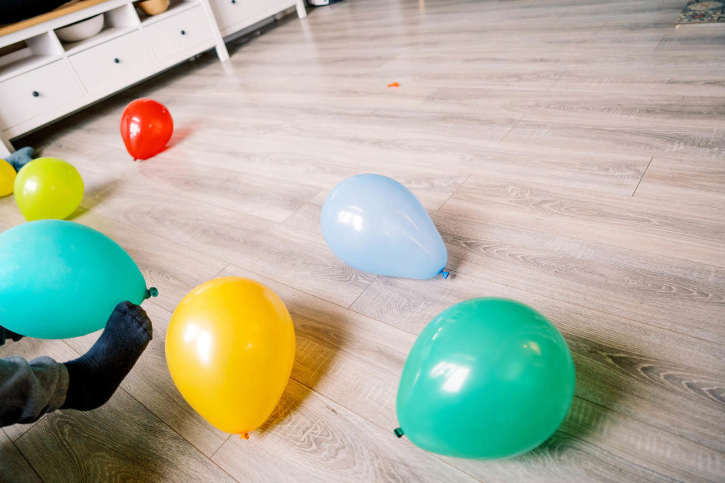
Question: If you stretched a string from the light blue balloon at pixel (381, 228) straight to point (534, 280), how long would it be?
Answer: 328mm

Question: Under 1000mm from the camera, the red balloon at pixel (146, 128)? Return a boolean.
Answer: False

Question: Estimate how far from the lens the white bowl at pixel (81, 30) is.
Answer: 2471mm

Question: How far from the red balloon at pixel (146, 128) is the white bowl at pixel (81, 30)?
Answer: 849mm

Question: distance from camera to the light blue balloon at pixel (381, 228)?
Answer: 1144mm

Question: Can you tell how far the turquoise balloon at pixel (485, 381) is from the camera?
Answer: 846mm

Question: I want the one farther from the camera, the yellow-green balloon at pixel (48, 189) or the yellow balloon at pixel (231, 352).
Answer: The yellow-green balloon

